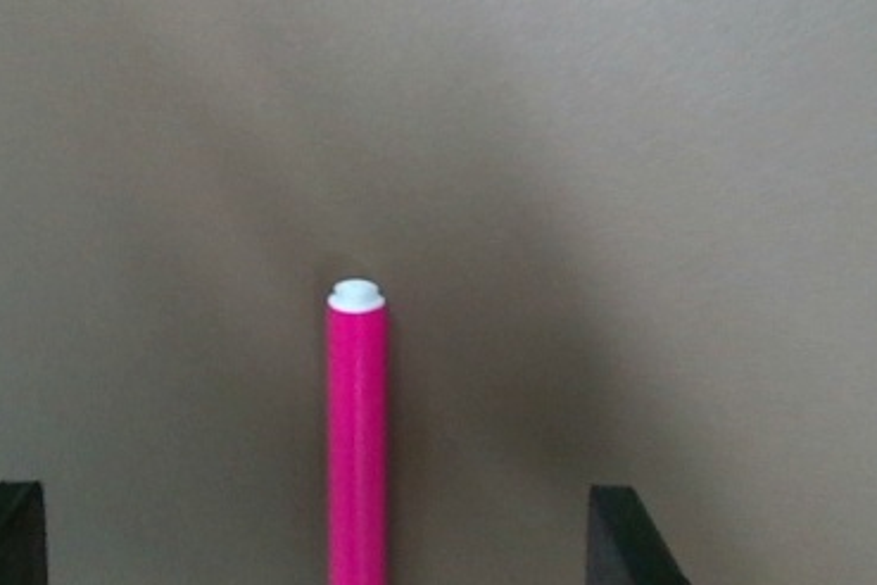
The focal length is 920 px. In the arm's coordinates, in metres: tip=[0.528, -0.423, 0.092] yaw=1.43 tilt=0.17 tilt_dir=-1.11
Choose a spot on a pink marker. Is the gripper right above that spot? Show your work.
Pink marker: pixel (357, 307)
Spot straight below the gripper: (387, 325)
Gap right in the picture: about -0.008 m
Gap up in the picture: about 0.006 m
Picture right, in the arm's axes = (cos(yaw), sin(yaw)) = (cos(1.43), sin(1.43)) = (0.140, 0.990)
Picture up, in the arm's axes = (-sin(yaw), cos(yaw)) = (-0.990, 0.140)
Move = gap right * picture right + gap up * picture up = -0.008 * (0.140, 0.990) + 0.006 * (-0.990, 0.140) = (-0.007, -0.007) m
New position = tip + move = (0.528, -0.423) + (-0.007, -0.007) = (0.521, -0.430) m
Length of the move = sqrt((-0.007)^2 + (-0.007)^2) = 0.010 m
Lined up (within 0.02 m)? 0.010 < 0.02, so yes
